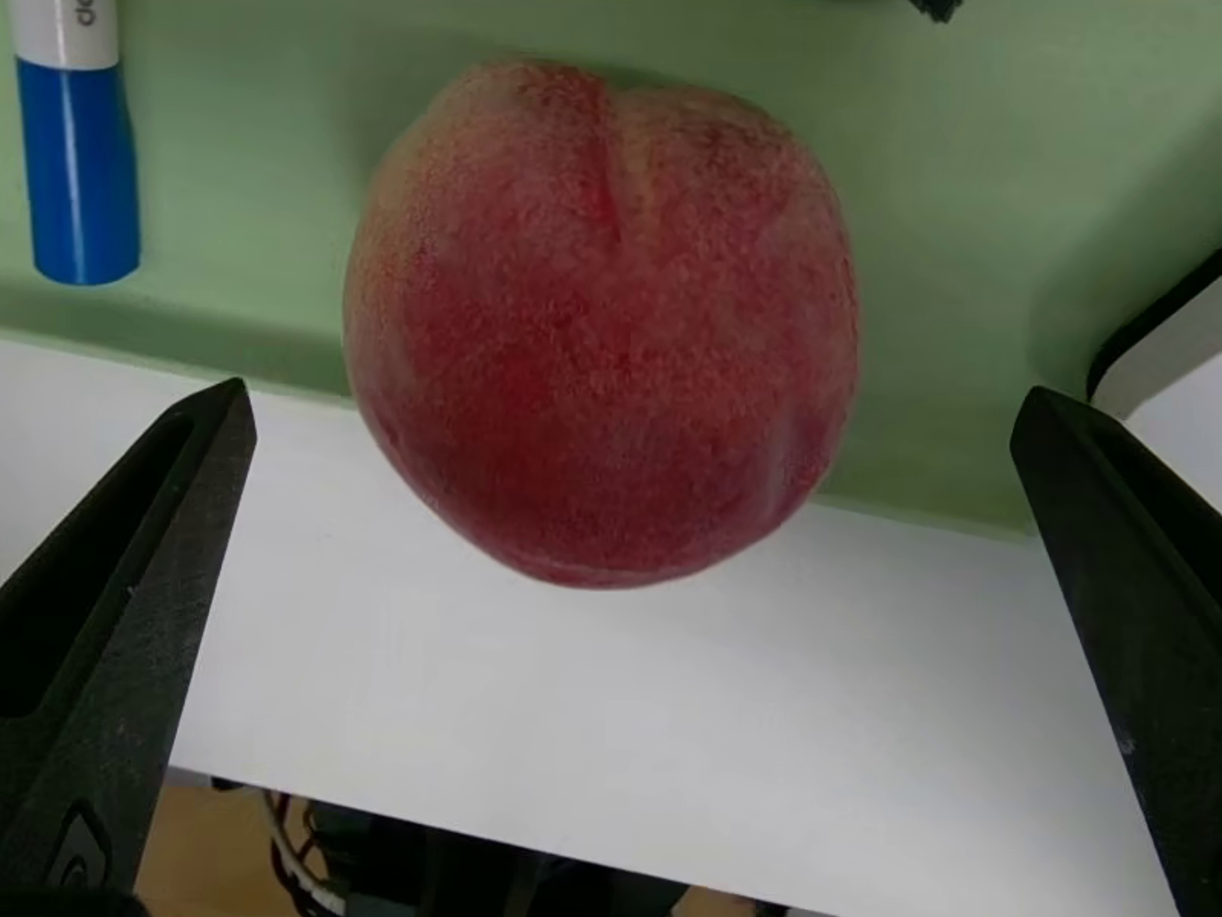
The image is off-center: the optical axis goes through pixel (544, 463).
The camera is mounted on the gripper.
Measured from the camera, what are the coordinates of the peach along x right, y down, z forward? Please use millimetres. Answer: 6, -19, 104
